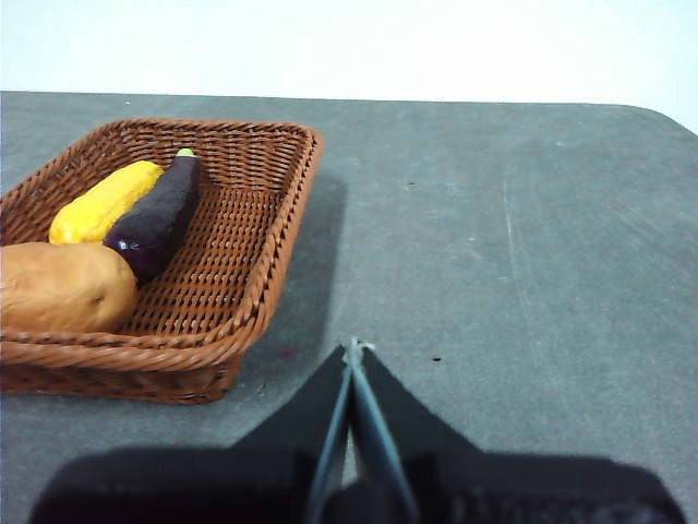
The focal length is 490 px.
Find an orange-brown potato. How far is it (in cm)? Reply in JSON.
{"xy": [62, 287], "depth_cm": 24.4}
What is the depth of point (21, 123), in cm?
60.9
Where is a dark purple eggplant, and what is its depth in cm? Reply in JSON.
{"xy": [158, 218], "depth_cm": 32.4}
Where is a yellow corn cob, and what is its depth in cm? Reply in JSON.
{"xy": [105, 201], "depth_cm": 33.7}
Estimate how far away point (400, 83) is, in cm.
70.9
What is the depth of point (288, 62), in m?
0.695
